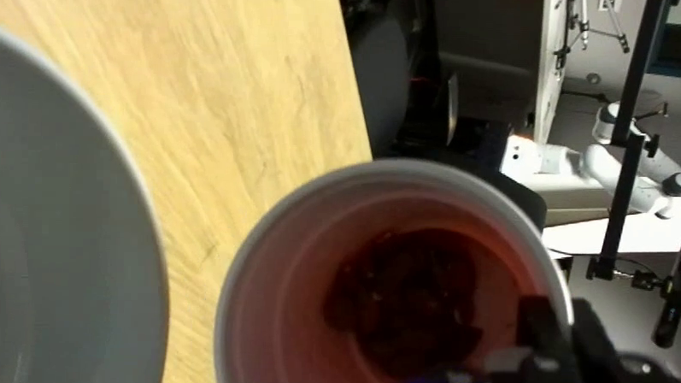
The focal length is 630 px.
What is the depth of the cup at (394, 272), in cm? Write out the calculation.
Actual size ≈ 9.6 cm
Opposite edges: (216, 355), (525, 213)
Apparent size = √((525 - 216)² + (355 - 213)²) = 340 px
Depth = focal length · actual size / apparent size = 630 · 9.6 / 340 = 17.8 cm
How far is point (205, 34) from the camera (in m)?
0.290
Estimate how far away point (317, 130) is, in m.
0.416
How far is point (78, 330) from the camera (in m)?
0.212
